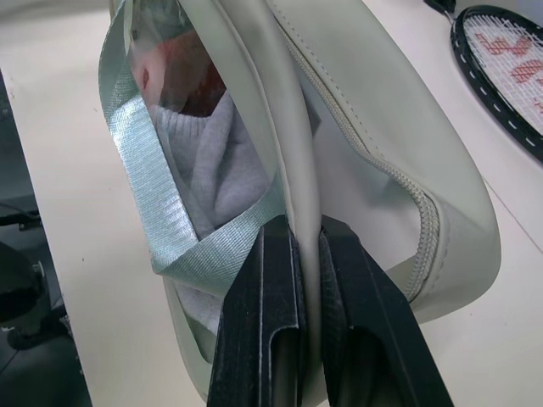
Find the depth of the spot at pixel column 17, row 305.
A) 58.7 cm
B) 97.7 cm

A)

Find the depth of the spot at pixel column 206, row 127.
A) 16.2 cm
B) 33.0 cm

A)

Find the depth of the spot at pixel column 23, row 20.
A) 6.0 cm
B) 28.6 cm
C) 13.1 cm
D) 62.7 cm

B)

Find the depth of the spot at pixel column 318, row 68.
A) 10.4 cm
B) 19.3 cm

A)

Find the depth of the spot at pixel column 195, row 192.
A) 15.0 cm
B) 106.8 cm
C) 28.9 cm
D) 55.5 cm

A)

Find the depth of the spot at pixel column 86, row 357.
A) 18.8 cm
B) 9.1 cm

A)

